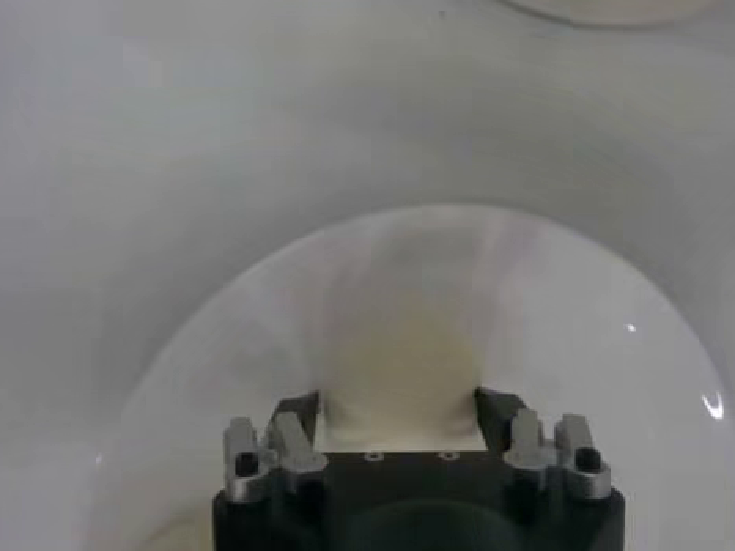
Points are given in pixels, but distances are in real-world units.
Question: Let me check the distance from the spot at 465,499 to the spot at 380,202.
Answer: Approx. 14.3cm

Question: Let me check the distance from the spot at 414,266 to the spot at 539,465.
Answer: Approx. 10.0cm

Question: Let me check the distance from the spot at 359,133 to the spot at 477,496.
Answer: Approx. 16.7cm

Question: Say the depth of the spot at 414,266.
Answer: Approx. 22.8cm

